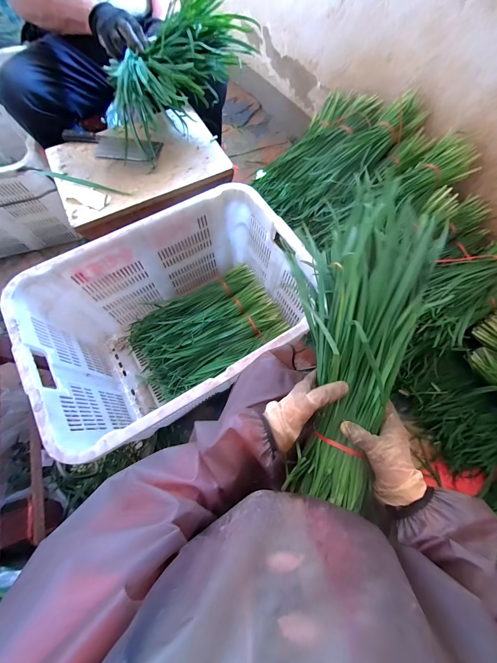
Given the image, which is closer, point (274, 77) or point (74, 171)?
point (74, 171)

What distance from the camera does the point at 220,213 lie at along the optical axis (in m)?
0.774

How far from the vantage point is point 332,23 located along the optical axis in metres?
0.868

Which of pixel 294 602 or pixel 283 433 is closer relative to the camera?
pixel 294 602

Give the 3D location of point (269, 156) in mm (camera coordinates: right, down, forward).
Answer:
(100, -849, 1262)

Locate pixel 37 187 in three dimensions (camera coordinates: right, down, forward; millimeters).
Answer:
(-696, -475, 856)

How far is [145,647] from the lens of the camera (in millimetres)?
138

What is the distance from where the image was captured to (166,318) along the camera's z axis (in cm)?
87.2

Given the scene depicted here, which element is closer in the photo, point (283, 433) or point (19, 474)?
point (283, 433)

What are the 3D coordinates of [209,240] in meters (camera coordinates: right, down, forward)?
(-0.128, -0.298, 0.851)

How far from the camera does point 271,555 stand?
22.2 centimetres

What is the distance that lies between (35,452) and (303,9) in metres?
1.646

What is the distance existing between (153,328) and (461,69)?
3.658ft

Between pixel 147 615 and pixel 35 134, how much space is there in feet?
3.699

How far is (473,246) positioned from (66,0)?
50.60 inches

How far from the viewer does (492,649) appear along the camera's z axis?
172mm

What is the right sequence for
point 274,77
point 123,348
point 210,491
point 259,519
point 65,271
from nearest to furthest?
1. point 259,519
2. point 210,491
3. point 65,271
4. point 123,348
5. point 274,77

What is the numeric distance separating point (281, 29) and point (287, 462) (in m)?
1.550

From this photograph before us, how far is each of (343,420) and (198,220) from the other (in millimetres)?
664

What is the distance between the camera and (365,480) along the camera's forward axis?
0.333 m

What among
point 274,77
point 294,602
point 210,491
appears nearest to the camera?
point 294,602

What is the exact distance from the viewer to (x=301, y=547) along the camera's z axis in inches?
9.39

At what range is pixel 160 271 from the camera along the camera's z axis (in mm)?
831
